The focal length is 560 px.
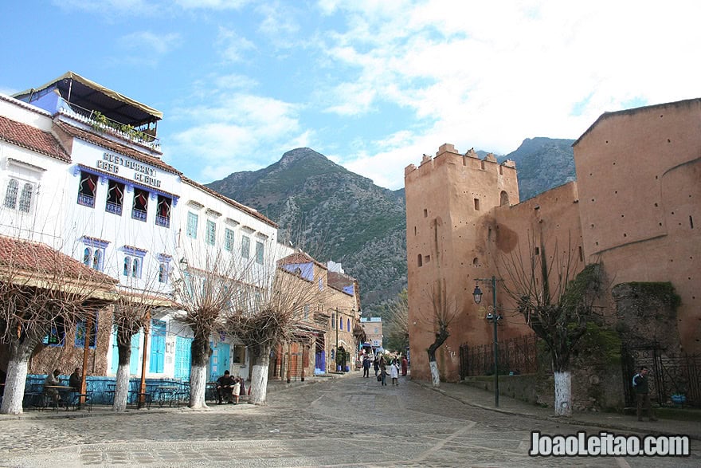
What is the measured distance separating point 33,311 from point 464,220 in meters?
27.9

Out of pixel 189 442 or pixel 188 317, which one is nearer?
pixel 189 442

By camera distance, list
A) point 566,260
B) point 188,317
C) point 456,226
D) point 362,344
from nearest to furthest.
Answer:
1. point 188,317
2. point 566,260
3. point 456,226
4. point 362,344

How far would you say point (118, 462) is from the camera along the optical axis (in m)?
8.11

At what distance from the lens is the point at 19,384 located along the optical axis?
13953 mm

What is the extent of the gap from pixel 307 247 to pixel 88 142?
5788cm

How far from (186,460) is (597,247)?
64.4 feet

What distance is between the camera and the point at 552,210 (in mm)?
31672

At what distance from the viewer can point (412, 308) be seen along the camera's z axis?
38844mm

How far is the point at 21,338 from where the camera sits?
14.2 meters

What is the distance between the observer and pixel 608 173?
23.1 meters

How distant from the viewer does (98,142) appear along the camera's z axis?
2175 centimetres

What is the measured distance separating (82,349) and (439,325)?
2117cm

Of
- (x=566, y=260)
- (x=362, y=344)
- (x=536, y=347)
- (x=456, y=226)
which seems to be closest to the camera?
(x=536, y=347)

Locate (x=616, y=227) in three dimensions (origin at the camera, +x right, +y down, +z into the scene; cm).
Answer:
(1065, -26, 2238)

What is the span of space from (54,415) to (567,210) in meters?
26.0

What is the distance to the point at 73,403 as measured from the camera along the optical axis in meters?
16.1

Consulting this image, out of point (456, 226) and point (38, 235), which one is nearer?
point (38, 235)

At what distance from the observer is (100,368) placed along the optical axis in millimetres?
20062

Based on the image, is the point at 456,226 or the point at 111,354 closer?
the point at 111,354

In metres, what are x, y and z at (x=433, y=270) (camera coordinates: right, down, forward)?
(5.50, 2.42, 36.88)

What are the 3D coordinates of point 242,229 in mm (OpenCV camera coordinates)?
(-5613, -249, 29031)

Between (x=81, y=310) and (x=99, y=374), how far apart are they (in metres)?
5.84
